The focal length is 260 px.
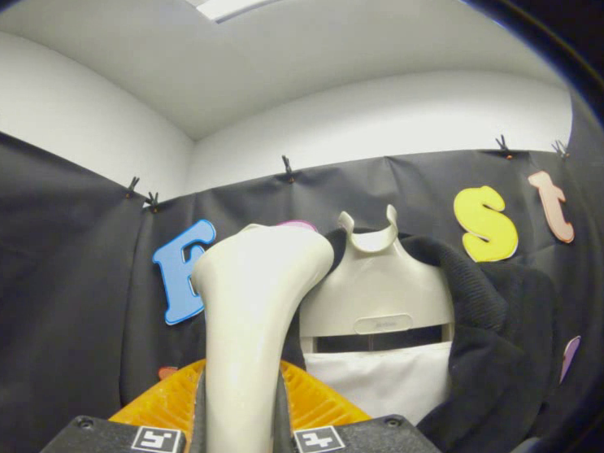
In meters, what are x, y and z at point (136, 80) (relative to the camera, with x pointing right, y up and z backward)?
(-0.919, 1.101, -1.120)

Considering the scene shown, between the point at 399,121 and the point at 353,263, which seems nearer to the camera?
the point at 353,263

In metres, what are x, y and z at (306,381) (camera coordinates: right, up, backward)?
(0.006, -0.081, -0.101)

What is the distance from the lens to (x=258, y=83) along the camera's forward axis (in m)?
1.433

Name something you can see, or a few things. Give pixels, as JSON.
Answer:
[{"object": "garment steamer", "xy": [249, 326]}]

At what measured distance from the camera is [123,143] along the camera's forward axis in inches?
44.65

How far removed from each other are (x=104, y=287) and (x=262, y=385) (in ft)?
2.401

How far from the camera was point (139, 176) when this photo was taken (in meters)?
1.214

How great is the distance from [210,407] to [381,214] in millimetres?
660

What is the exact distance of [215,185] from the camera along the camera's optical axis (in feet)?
4.714

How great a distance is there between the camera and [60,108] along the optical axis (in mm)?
722

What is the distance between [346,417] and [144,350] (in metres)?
0.726

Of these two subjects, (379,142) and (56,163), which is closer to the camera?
(56,163)

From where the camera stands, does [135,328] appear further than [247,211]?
No

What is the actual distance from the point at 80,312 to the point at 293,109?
1.624 meters

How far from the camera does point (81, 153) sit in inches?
33.72

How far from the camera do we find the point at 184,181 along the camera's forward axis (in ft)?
5.167

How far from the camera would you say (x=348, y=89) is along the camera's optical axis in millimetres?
1418
